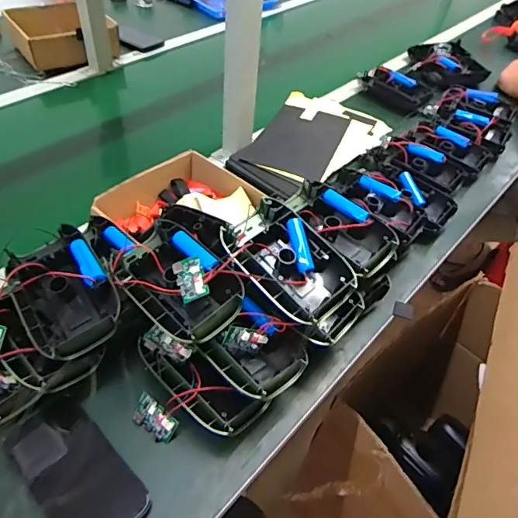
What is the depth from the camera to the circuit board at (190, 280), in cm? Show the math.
Edges: (183, 259), (198, 299)
Real span across the view ≈ 4.6 cm
Span in the image = √((198 - 183)² + (299 - 259)²) = 43 px
Focal length ≈ 450 px
Depth = focal length · real span / span in the image = 450 · 4.6 / 43 = 48.1 cm
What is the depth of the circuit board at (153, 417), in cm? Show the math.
Edges: (137, 402), (174, 435)
Real span across the view ≈ 5.4 cm
Span in the image = √((174 - 137)² + (435 - 402)²) = 50 px
Depth = focal length · real span / span in the image = 450 · 5.4 / 50 = 48.6 cm
